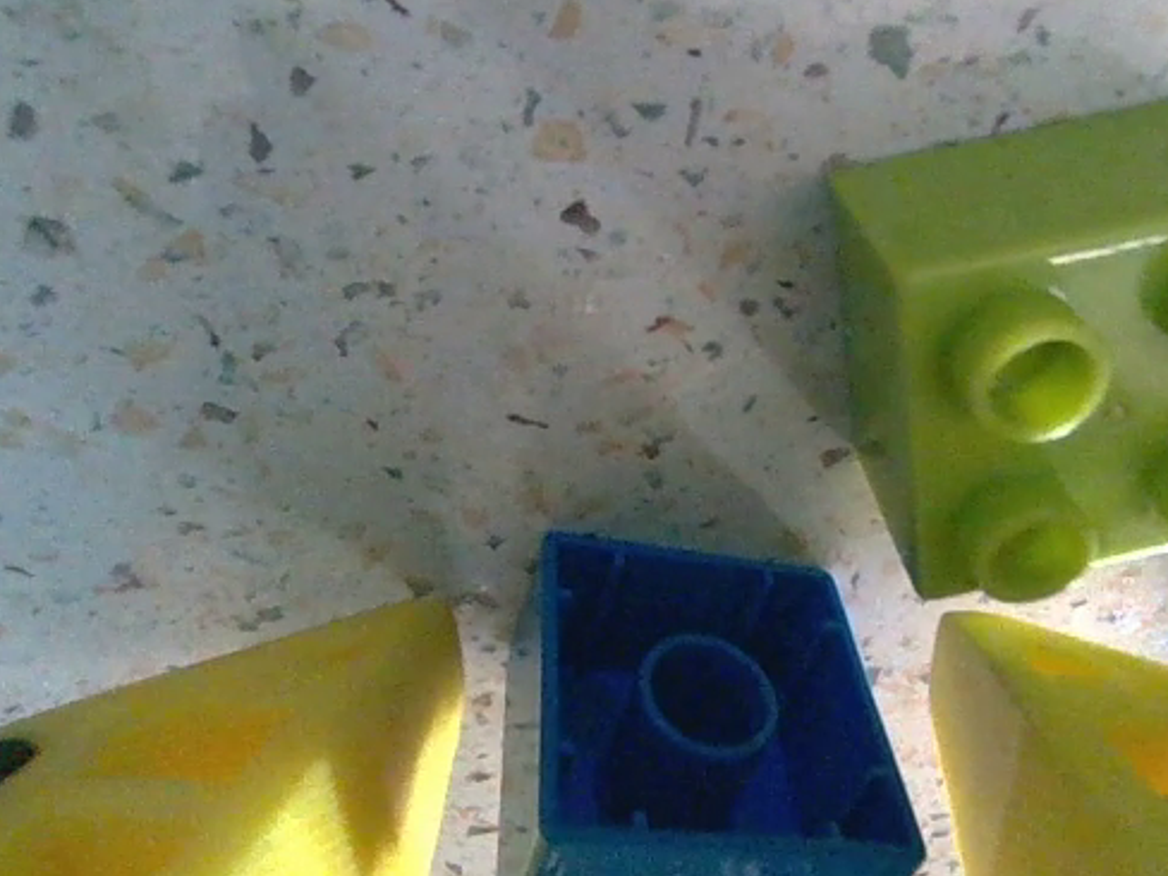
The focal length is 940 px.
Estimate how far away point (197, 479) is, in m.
0.085
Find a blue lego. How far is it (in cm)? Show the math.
Location: (716, 752)
Edges: (539, 712), (877, 712)
Apparent span = 877 - 539 = 338 px
True span ~ 3.0 cm
Depth = focal length * true span / apparent span = 940 * 3.0 / 338 = 8.3 cm
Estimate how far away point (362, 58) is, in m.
0.068
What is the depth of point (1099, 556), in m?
0.075
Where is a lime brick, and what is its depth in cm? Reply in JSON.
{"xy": [1095, 305], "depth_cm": 6.3}
